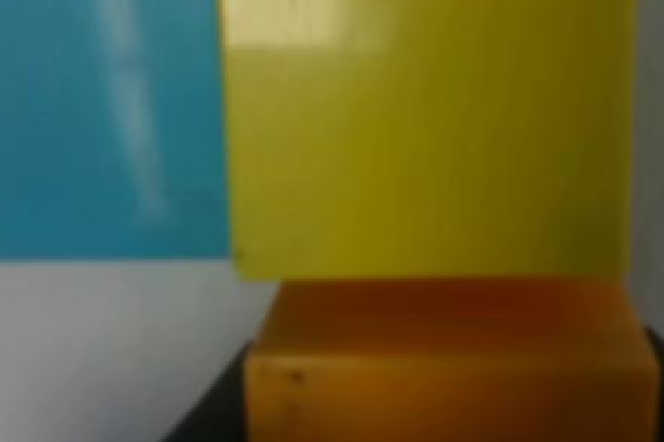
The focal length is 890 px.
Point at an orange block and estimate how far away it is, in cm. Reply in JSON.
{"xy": [451, 410], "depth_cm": 9.4}
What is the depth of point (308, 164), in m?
0.085
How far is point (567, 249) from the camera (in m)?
0.087
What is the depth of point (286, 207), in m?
0.086
